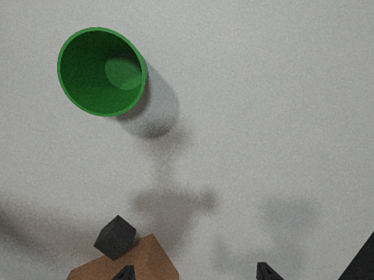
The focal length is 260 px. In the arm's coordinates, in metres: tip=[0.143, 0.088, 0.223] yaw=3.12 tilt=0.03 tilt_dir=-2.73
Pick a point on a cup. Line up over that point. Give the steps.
Cup: at (101, 71)
Spot straight below the gripper: (189, 140)
Error right in the picture ~ -0.111 m
Error up in the picture ~ 0.100 m
Picture right, in the arm's axes = (cos(yaw), sin(yaw)) = (cos(3.12), sin(3.12)) = (-1.000, 0.022)
Picture up, in the arm's axes = (-sin(yaw), cos(yaw)) = (-0.022, -1.000)
Move = error right * picture right + error up * picture up = -0.111 * (-1.000, 0.022) + 0.100 * (-0.022, -1.000) = (0.109, -0.102) m
Target = tip + move = (0.143, 0.088) + (0.109, -0.102) = (0.252, -0.014) m
Length of the move = sqrt(0.109**2 + (-0.102)**2) = 0.149 m
Lined up before moving (within 0.02 m)? 0.149 >= 0.02, so no
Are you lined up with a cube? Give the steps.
Cube: at (115, 237)
Spot straight below the gripper: (189, 140)
Error right in the picture ~ -0.112 m
Error up in the picture ~ -0.136 m
Picture right, in the arm's axes = (cos(yaw), sin(yaw)) = (cos(3.12), sin(3.12)) = (-1.000, 0.022)
Picture up, in the arm's axes = (-sin(yaw), cos(yaw)) = (-0.022, -1.000)
Move = error right * picture right + error up * picture up = -0.112 * (-1.000, 0.022) + (-0.136) * (-0.022, -1.000) = (0.115, 0.134) m
Target = tip + move = (0.143, 0.088) + (0.115, 0.134) = (0.258, 0.222) m
Length of the move = sqrt(0.115**2 + 0.134**2) = 0.177 m
Lined up (within 0.02 m)? 0.177 >= 0.02, so no
